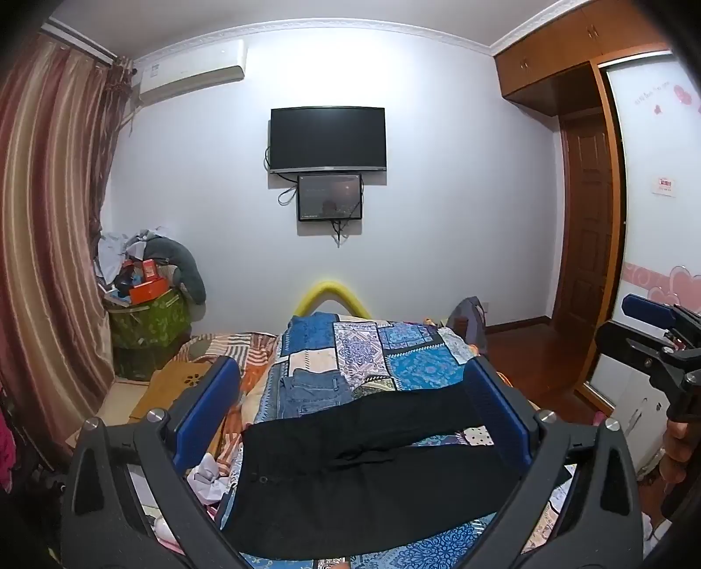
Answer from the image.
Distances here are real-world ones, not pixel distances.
Distance (pixel (348, 496), pixel (423, 384)): 445 mm.
lens-to-pixel (402, 474) distance: 370 mm.
range to pixel (578, 303): 1658 mm.
less depth (pixel (307, 463) vs pixel (218, 247)): Pixel (307, 463).
foreground pick, pixel (348, 496) vs pixel (531, 345): Pixel (348, 496).
distance from camera to pixel (423, 384): 719 mm.
pixel (402, 474) to pixel (578, 303) dist: 2244 mm.
